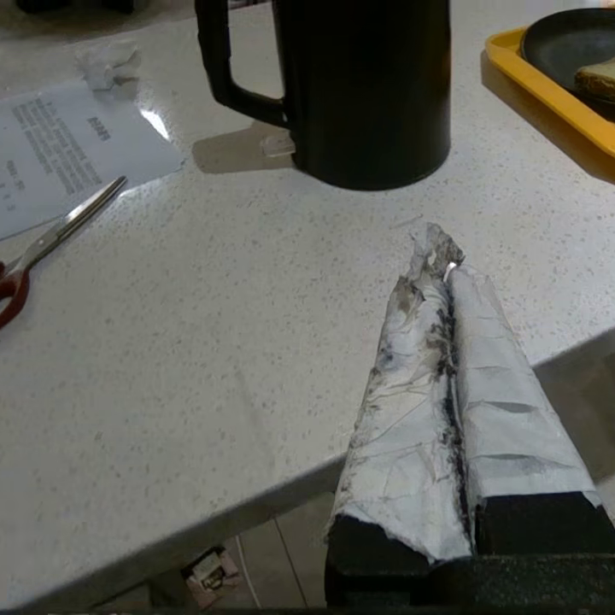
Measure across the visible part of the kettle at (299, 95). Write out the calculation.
Real size ≈ 17.4 cm
Opposite edges: (213, 95), (449, 95)
Size in the image = 449 − 213 = 236 px
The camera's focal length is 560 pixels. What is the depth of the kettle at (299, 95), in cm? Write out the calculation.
Depth = focal length × real size ÷ size in the image = 560 × 17.4 ÷ 236 = 41.3 cm
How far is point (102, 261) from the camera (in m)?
0.40
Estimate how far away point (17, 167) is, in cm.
46.8
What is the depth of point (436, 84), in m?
0.41
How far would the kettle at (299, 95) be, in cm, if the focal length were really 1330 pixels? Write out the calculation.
Depth = focal length × real size ÷ size in the image = 1330 × 17.4 ÷ 236 = 98.1 cm
